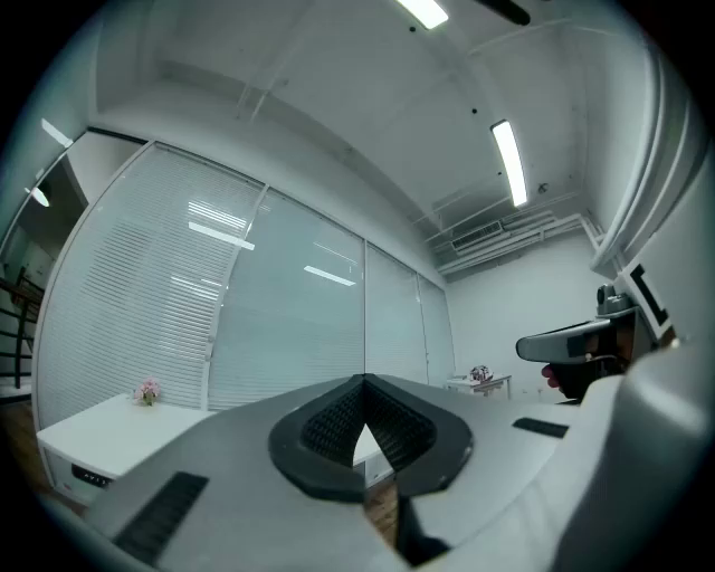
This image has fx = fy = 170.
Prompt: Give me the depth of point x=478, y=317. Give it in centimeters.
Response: 264.8 centimeters

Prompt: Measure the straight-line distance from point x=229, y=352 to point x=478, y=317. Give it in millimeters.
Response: 3411 millimeters

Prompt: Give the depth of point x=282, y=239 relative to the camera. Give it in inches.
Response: 45.6 inches

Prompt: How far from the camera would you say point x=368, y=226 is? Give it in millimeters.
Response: 1932 millimeters

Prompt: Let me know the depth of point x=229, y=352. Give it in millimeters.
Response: 738 millimeters

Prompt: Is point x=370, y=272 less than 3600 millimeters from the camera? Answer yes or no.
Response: yes

